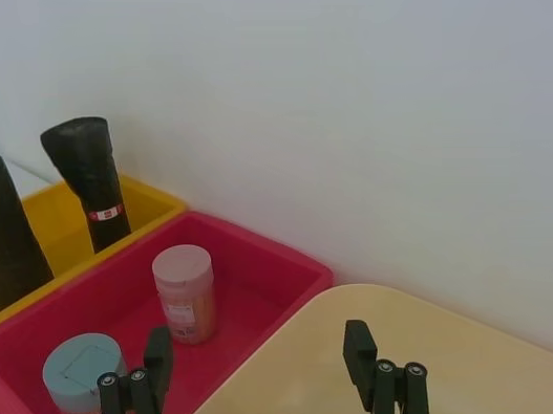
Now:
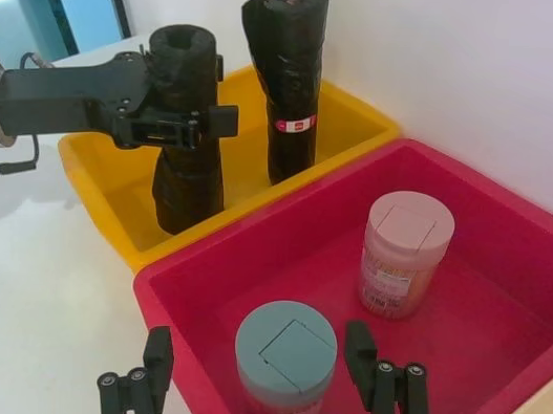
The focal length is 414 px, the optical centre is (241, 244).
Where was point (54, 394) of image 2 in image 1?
out of view
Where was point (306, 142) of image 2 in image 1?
[118, 225]
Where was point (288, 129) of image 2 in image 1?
[99, 218]
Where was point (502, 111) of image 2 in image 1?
[236, 183]
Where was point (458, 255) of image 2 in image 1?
[243, 288]
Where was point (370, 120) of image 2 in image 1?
[165, 202]
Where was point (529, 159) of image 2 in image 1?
[261, 211]
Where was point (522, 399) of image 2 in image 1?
[247, 359]
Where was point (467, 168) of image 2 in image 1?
[230, 224]
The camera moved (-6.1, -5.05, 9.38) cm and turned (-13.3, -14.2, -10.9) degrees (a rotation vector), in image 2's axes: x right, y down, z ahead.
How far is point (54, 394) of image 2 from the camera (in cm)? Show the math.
Same point in image 1: out of view, so can't triangulate
Estimated depth ~ 28.4 cm
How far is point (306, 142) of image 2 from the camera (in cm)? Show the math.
Same point in image 1: (118, 225)
Lens distortion: small
With the camera's turn undone = (118, 225) rotated by (13.3, 14.2, 10.9) degrees = (236, 115)
Shift in x = 236 - 306 = -70 px
Pixels from centre = 236 - 241 = -5 px
Depth = (focal length * move right - pixels from centre * move ahead) / shift = (414 * (-6.1) - (-5) * 9.38) / (-70) = (-2525.4 - (-46.9)) / (-70) = -2478.5 / (-70) = 35.4 cm
